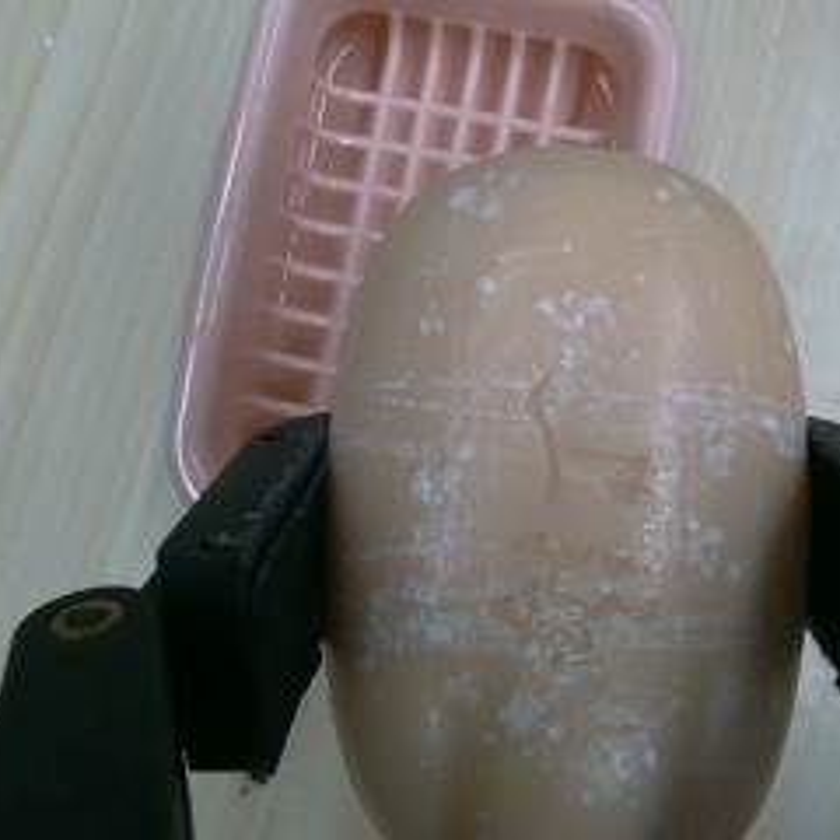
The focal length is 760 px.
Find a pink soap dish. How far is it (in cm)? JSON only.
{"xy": [400, 89], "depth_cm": 16.4}
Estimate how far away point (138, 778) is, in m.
0.05
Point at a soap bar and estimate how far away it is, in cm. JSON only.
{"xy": [568, 491], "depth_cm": 7.4}
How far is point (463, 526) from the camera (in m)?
0.07
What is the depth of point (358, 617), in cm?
7.9
